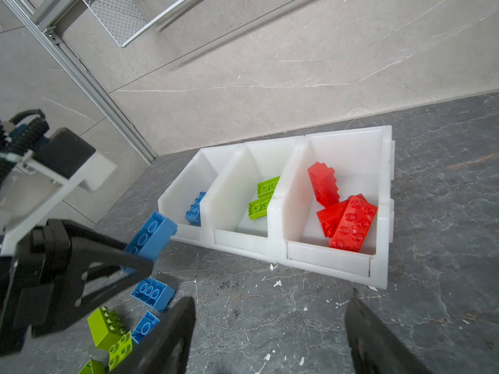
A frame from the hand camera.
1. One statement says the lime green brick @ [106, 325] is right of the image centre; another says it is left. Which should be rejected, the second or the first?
the first
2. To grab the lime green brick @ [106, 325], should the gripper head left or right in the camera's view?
left
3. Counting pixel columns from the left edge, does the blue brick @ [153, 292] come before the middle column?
yes
